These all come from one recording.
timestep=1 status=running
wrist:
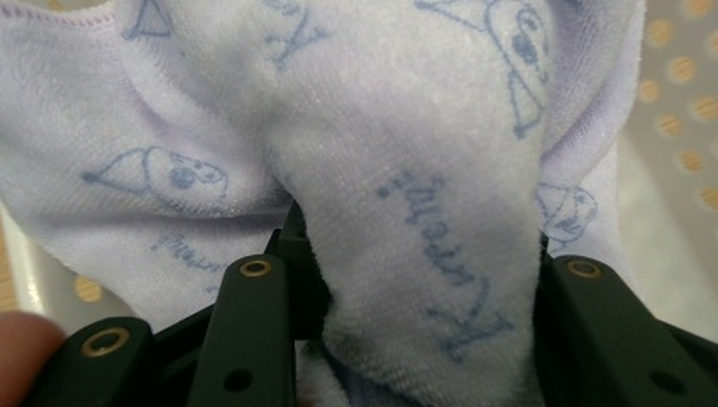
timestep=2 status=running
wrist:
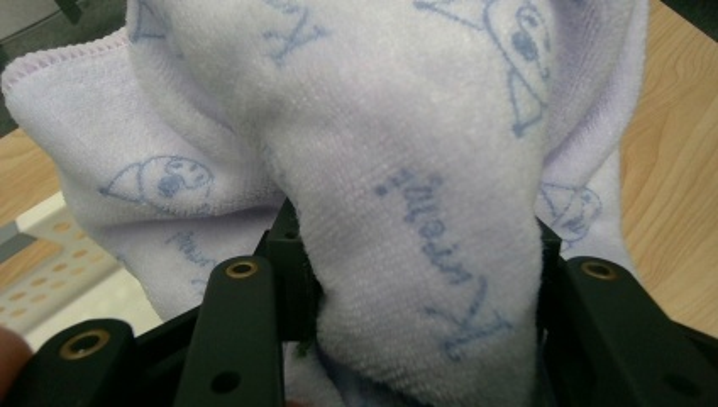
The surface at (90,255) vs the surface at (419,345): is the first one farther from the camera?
yes

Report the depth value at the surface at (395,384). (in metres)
about 0.074 metres

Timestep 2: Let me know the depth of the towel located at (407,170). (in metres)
about 0.062 metres

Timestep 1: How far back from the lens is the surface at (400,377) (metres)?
about 0.074 metres

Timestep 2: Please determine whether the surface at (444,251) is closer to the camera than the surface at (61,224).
yes

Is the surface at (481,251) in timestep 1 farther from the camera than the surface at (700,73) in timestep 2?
no

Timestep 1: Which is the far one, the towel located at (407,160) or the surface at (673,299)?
the surface at (673,299)

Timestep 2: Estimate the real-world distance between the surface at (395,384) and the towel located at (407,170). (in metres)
about 0.043 metres

